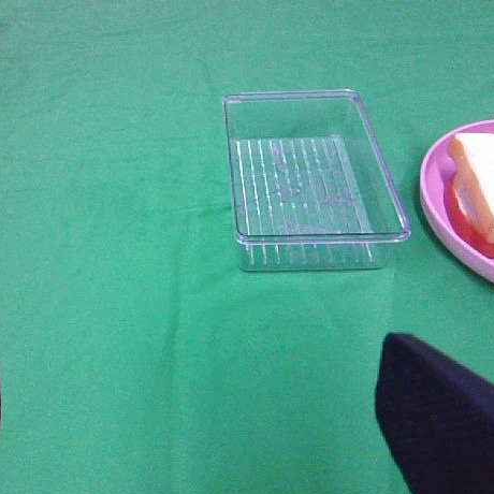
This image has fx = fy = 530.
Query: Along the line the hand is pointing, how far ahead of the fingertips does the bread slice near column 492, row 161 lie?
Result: ~35cm
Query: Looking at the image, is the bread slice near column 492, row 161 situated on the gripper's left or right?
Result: right
